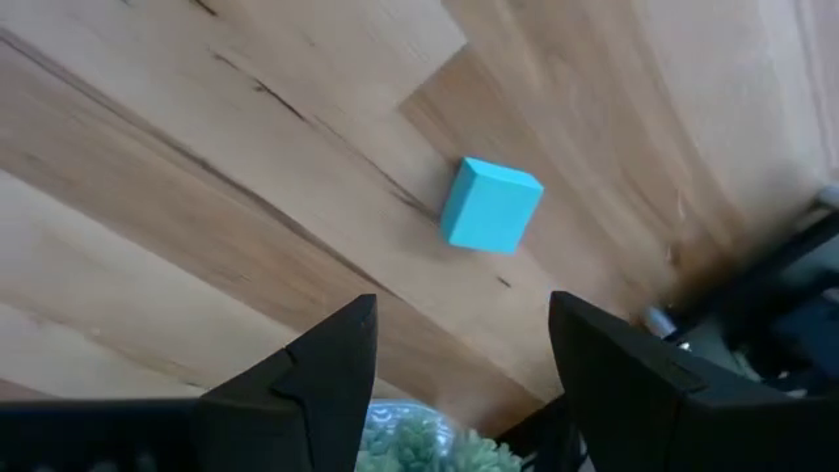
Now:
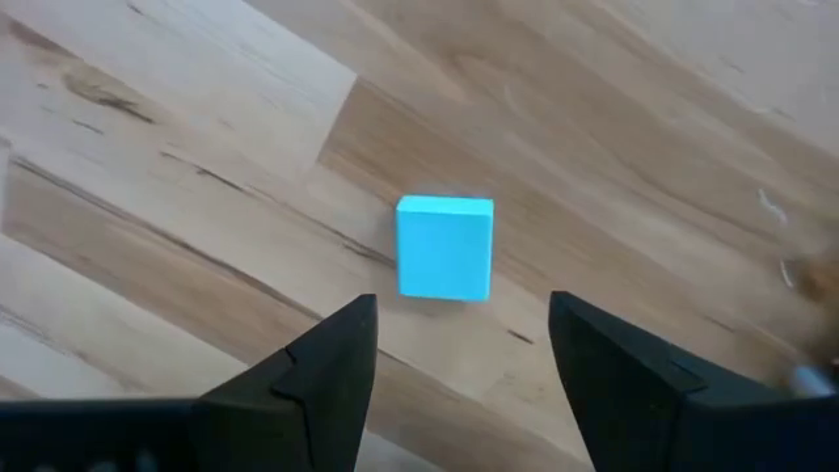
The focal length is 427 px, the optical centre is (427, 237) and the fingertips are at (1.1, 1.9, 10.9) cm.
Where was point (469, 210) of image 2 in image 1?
[526, 182]
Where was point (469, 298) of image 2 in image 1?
[497, 250]
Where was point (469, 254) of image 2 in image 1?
[511, 216]
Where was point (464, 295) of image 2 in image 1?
[493, 248]
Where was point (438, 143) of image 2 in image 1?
[507, 119]
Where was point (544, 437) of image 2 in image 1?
[491, 359]
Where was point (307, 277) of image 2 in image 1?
[340, 216]
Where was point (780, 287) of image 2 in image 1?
[663, 259]
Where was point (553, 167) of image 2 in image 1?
[579, 158]
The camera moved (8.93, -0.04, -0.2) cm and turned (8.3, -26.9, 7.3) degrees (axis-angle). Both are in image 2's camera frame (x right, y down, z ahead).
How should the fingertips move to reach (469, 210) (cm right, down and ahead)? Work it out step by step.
Match in image 1: (526, 182)
Lens distortion: small
Without the rotation = (526, 182) rotated by (-8.3, 26.9, -7.3) degrees = (775, 209)
Disparity in x = 775 - 469 = 306 px
Pixels from centre = 775 - 427 = 348 px
Depth = (focal length · move right - pixels from centre · move ahead) / disparity = (427 · 8.93 - 348 · (-0.2)) / 306 = (3813.11 - (-69.6)) / 306 = 3882.71 / 306 = 12.7 cm
Right of the camera = (x - centre x) · depth / focal length = (469 - 427) · 12.7 / 427 = 1.2 cm
Down from the camera = (y - centre y) · depth / focal length = (210 - 237) · 12.7 / 427 = -0.8 cm
From the fingertips = (right, down, depth) - fingertips = (1.2, -0.8, 12.7) - (1.1, 1.9, 10.9) = (0.1, -2.7, 1.8) cm
Would the fingertips close on that exact spot? no
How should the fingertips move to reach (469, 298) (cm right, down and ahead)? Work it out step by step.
Match in image 1: (497, 250)
Lens distortion: small
Without the rotation = (497, 250) rotated by (-8.3, 26.9, -7.3) degrees = (749, 297)
Disparity in x = 749 - 469 = 280 px
Pixels from centre = 749 - 427 = 322 px
Depth = (focal length · move right - pixels from centre · move ahead) / disparity = (427 · 8.93 - 322 · (-0.2)) / 280 = (3813.11 - (-64.4)) / 280 = 3877.51 / 280 = 13.8 cm
Right of the camera = (x - centre x) · depth / focal length = (469 - 427) · 13.8 / 427 = 1.4 cm
Down from the camera = (y - centre y) · depth / focal length = (298 - 237) · 13.8 / 427 = 2.0 cm
From the fingertips = (right, down, depth) - fingertips = (1.4, 2.0, 13.8) - (1.1, 1.9, 10.9) = (0.3, 0.1, 2.9) cm
Would the fingertips close on that exact spot? no
